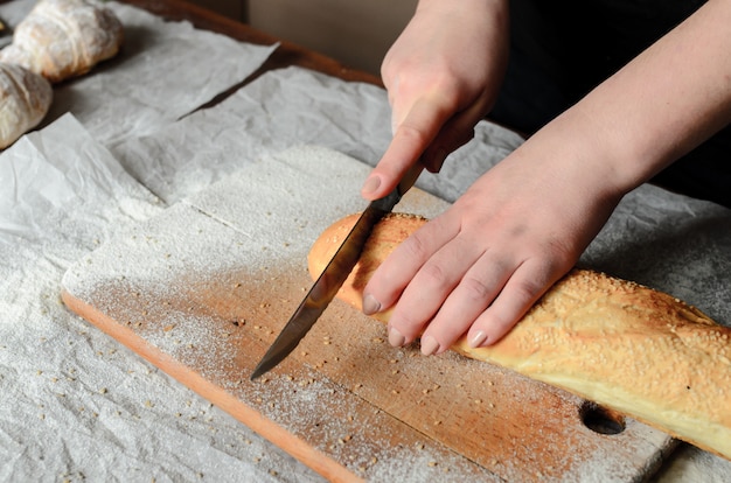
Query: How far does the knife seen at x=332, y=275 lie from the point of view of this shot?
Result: Roughly 73.6 cm from the viewpoint.
